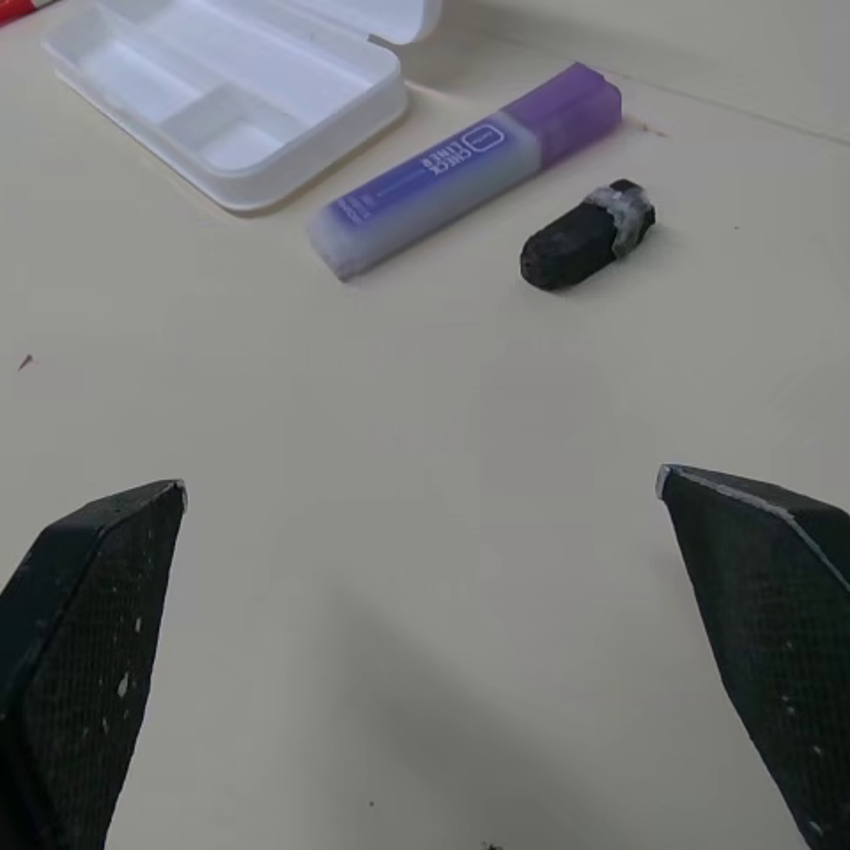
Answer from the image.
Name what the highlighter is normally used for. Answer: Marking text on paper
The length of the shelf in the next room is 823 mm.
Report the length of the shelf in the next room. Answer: 823 mm
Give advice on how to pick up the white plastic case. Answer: Grip it gently by its base rather than the open lid, so the hinge isn't strained.
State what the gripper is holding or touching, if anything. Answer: The gripper is open and isn't holding anything.
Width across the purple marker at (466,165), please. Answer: 0.024 meters
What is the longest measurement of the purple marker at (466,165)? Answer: 0.115 meters
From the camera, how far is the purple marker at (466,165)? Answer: 0.226 meters
